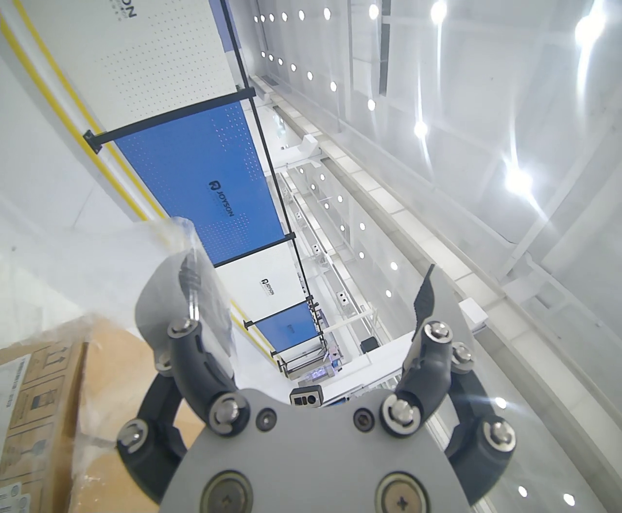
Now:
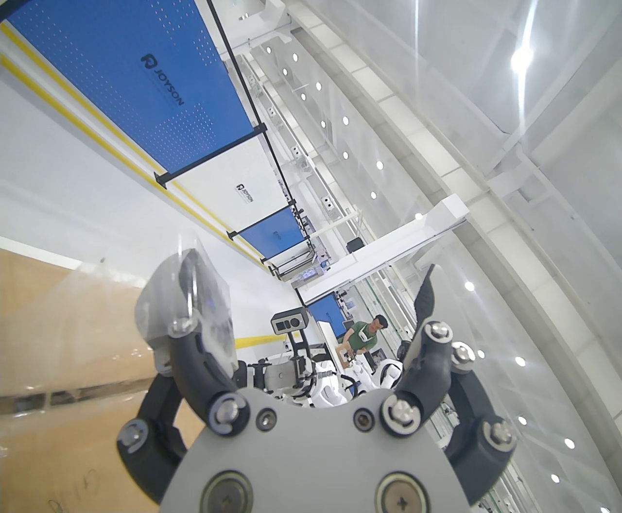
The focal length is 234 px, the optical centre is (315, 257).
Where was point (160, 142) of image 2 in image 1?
[206, 240]
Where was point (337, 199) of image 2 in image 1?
[352, 295]
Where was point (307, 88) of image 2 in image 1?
[330, 199]
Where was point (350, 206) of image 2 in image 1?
[365, 303]
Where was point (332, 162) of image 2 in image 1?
[348, 260]
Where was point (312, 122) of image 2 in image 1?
[333, 226]
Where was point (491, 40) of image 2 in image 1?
[488, 168]
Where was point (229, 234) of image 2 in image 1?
[245, 323]
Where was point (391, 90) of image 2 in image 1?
[402, 205]
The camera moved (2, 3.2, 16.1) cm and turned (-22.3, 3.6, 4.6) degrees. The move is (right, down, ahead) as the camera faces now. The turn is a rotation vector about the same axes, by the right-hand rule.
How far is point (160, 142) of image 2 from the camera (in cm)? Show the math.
In image 1: (206, 240)
Lens distortion: too large to triangulate
Depth by eye ~ 194.3 cm
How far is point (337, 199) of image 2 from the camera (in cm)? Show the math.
In image 1: (352, 295)
Lens distortion: small
Without the rotation = (352, 295) rotated by (22.3, -3.6, -4.6) degrees = (337, 200)
Disparity in y = 200 - 199 = 1 px, too small to triangulate
Depth by eye ~ 820.2 cm
